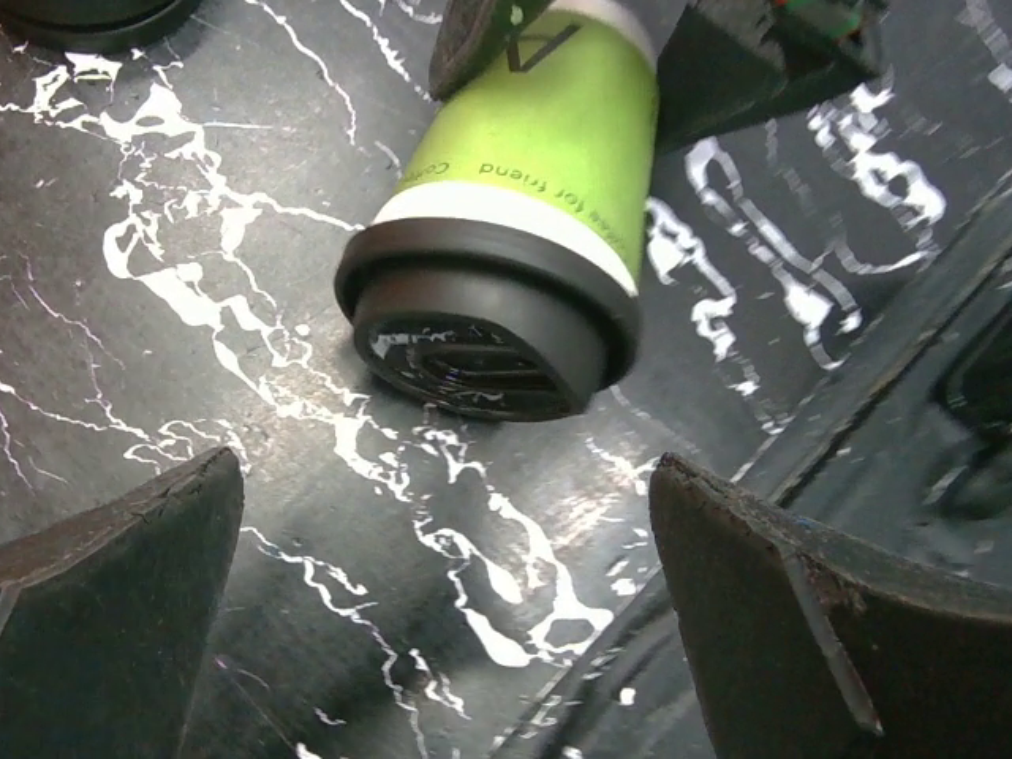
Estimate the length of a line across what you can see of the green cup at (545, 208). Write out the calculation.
True size ≈ 7.1 cm
Opposite edges: (392, 196), (642, 217)
Apparent size = √((642 - 392)² + (217 - 196)²) = 251 px
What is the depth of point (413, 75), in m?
0.266
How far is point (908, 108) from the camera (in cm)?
30.3
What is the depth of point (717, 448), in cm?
25.3
